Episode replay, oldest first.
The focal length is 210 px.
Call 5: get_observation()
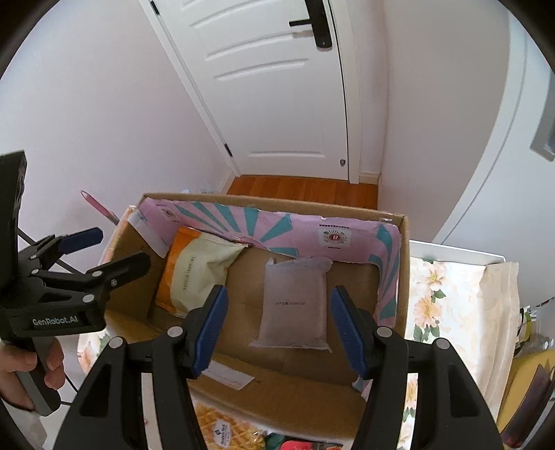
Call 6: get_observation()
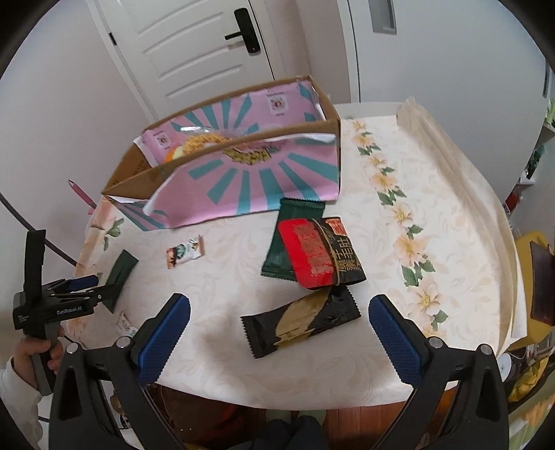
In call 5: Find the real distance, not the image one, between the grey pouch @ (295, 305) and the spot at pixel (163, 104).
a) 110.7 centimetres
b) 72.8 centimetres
a)
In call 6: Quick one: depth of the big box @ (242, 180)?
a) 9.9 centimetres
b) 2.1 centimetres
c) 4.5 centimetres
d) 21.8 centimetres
d)
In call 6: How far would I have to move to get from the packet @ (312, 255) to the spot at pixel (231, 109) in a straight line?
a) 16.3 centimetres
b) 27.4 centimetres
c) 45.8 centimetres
b)
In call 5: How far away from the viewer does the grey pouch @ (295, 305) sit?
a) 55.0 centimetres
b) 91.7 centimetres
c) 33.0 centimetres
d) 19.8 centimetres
d)
